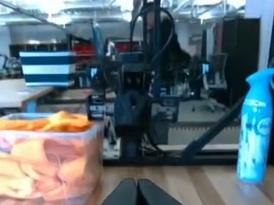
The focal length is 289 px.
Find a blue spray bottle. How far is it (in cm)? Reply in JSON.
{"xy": [256, 122], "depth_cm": 59.8}
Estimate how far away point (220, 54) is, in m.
5.162
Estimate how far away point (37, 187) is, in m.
0.588
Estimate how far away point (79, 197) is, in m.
0.583
